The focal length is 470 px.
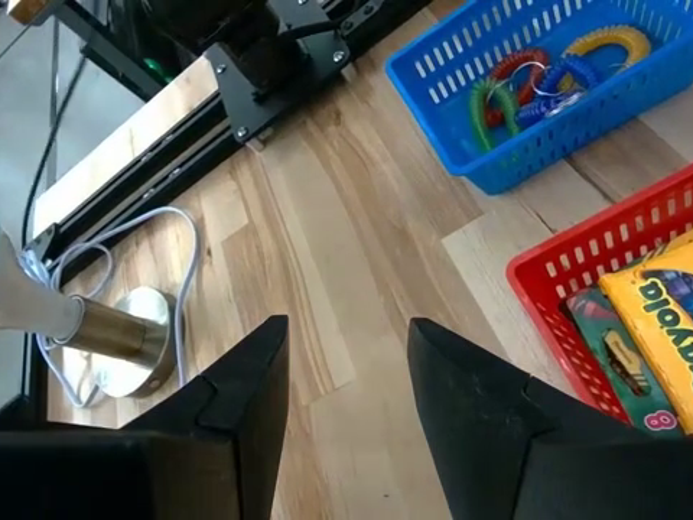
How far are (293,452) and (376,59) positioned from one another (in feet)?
1.049

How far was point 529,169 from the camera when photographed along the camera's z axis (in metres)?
0.284

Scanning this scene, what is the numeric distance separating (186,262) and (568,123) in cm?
32.1

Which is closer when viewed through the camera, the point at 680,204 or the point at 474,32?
the point at 680,204

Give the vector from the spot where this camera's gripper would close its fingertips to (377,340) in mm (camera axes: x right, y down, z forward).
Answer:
(17, 32, 195)

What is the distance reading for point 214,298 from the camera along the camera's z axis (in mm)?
389

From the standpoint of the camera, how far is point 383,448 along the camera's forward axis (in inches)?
10.90

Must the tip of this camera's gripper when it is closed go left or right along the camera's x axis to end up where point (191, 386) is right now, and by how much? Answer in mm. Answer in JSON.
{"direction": "left", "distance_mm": 26}

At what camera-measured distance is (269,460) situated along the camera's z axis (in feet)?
0.239

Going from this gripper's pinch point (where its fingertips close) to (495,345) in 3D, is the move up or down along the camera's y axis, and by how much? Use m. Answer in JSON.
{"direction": "down", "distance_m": 0.029}

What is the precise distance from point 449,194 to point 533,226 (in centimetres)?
5.9

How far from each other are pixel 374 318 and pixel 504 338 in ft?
0.271

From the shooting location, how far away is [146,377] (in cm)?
37.0

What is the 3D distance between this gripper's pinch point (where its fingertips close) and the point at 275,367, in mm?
33

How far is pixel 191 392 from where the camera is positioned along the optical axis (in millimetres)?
69

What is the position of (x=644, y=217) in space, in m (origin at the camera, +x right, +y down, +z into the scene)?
(0.133, -0.019, 0.218)

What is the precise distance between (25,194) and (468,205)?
3.067 m

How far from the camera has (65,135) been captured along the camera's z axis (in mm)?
2663

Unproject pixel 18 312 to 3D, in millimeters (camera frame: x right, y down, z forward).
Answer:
(-219, 35, 294)

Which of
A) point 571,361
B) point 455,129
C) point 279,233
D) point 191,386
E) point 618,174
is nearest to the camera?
point 191,386

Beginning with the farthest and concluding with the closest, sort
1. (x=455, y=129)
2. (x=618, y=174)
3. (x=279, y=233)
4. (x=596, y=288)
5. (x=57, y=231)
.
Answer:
(x=57, y=231) → (x=279, y=233) → (x=455, y=129) → (x=618, y=174) → (x=596, y=288)

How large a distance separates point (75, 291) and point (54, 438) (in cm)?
53.4

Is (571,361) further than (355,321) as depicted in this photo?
No

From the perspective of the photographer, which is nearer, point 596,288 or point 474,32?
point 596,288

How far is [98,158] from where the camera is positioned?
57.6 centimetres

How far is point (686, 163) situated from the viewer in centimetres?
26.0

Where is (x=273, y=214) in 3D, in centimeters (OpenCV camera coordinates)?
(-6.2, -3.8, 39.3)
